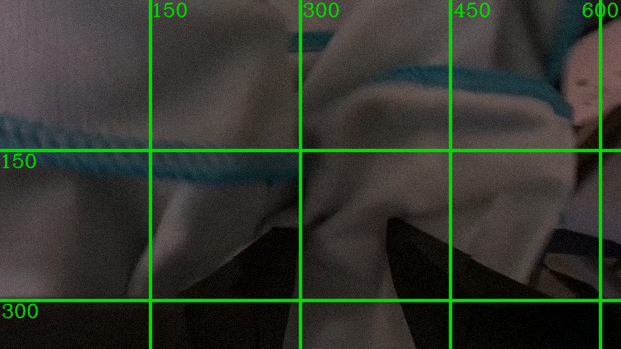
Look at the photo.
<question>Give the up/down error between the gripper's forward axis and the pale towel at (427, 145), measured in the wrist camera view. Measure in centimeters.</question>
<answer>up 3.1</answer>
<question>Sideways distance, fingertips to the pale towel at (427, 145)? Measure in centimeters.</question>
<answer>right 2.6</answer>
